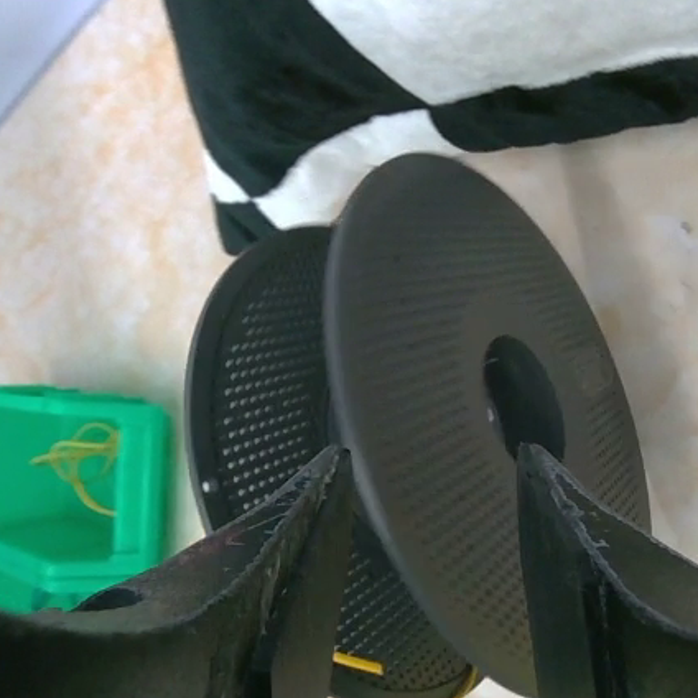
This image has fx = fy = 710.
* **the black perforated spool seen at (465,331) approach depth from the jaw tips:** 76 mm
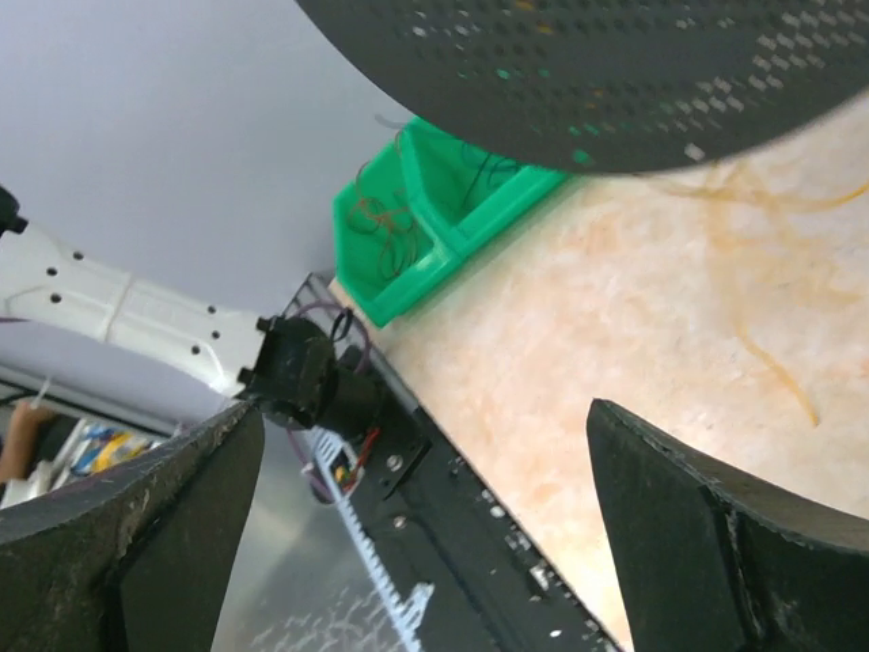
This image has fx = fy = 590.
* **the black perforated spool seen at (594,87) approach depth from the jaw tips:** 43 mm
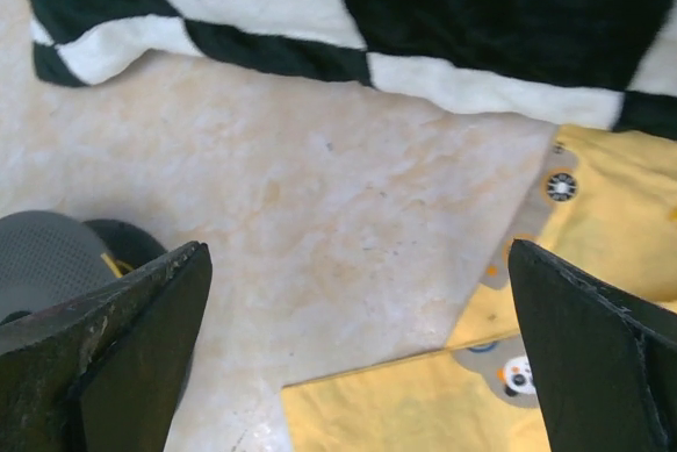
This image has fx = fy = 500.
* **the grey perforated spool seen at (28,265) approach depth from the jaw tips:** 106 mm
